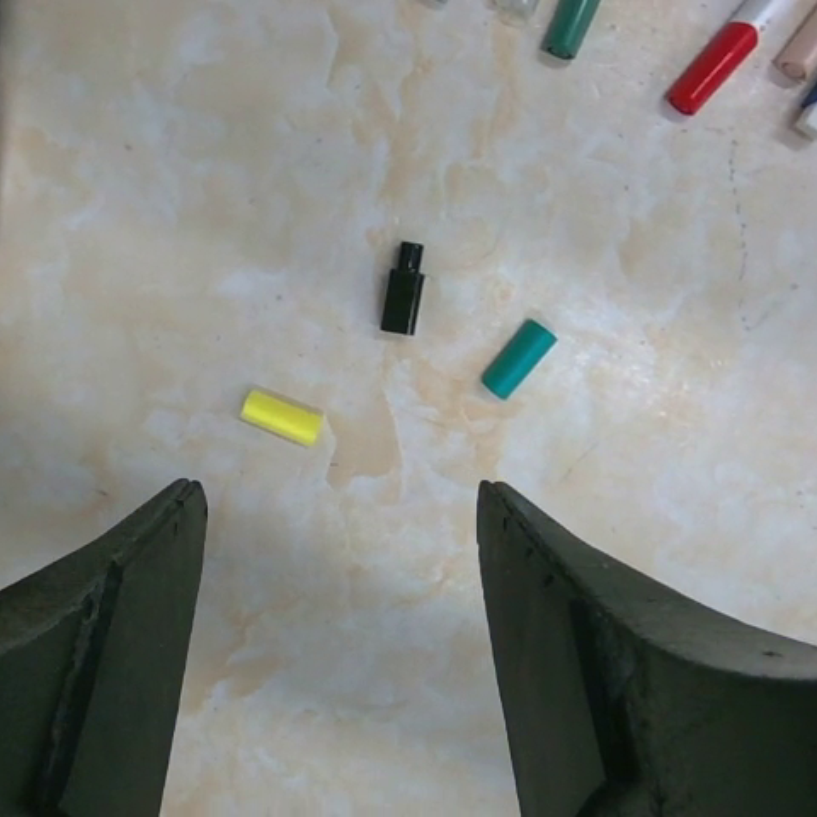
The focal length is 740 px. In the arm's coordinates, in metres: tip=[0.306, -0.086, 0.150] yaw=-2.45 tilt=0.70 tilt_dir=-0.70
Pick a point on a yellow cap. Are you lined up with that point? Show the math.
Yellow cap: pixel (269, 412)
Going straight down, the gripper lands at: (392, 393)
Offset right in the picture: about -0.047 m
Offset up in the picture: about -0.007 m
Picture right, in the arm's axes = (cos(yaw), sin(yaw)) = (cos(-2.45), sin(-2.45)) = (-0.770, -0.638)
Picture up, in the arm's axes = (-sin(yaw), cos(yaw)) = (0.638, -0.770)
Move = offset right * picture right + offset up * picture up = -0.047 * (-0.770, -0.638) + (-0.007) * (0.638, -0.770) = (0.032, 0.035) m
New position = tip + move = (0.306, -0.086) + (0.032, 0.035) = (0.338, -0.051) m
Length of the move = sqrt(0.032^2 + 0.035^2) = 0.047 m
Lined up (within 0.02 m)? 0.047 >= 0.02, so no
